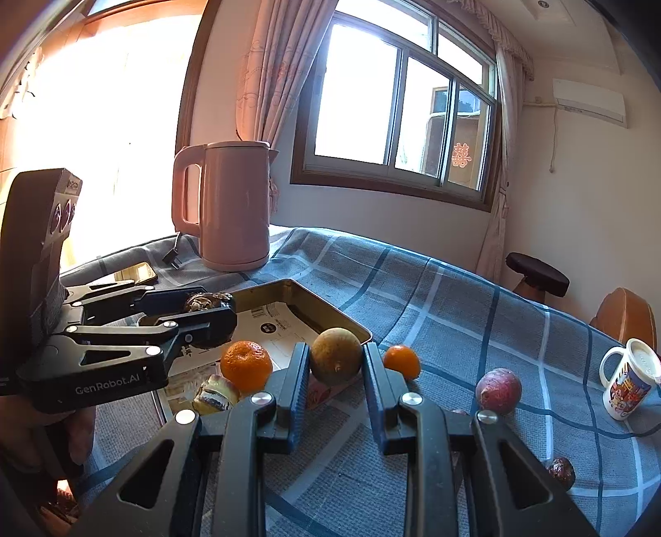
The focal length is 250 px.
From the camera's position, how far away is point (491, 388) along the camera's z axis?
197mm

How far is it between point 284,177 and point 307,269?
32.96 inches

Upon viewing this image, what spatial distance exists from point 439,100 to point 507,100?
76.7cm

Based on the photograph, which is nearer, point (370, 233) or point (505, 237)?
point (370, 233)

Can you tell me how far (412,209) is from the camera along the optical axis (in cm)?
155.4

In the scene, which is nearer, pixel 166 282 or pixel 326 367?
pixel 326 367

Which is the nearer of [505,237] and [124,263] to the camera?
[124,263]

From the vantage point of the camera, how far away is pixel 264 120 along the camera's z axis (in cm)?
87.1

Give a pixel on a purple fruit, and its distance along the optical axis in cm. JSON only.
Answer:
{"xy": [498, 390], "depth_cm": 19.1}

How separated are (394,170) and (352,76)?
0.647m

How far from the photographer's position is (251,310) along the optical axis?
1.023 feet

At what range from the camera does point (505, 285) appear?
2079 mm

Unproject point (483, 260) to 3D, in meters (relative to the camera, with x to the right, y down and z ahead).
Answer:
(1.431, -0.234, 2.108)

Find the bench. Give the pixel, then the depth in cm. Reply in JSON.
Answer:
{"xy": [540, 273], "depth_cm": 142.2}

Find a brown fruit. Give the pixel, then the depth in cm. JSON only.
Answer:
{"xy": [336, 355], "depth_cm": 11.0}

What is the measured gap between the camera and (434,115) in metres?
1.424

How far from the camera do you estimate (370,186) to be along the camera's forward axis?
1344mm

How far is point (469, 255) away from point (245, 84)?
7.129 feet

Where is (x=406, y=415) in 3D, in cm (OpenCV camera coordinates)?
(2.4, 4.3, 7.3)

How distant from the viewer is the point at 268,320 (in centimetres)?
31.4
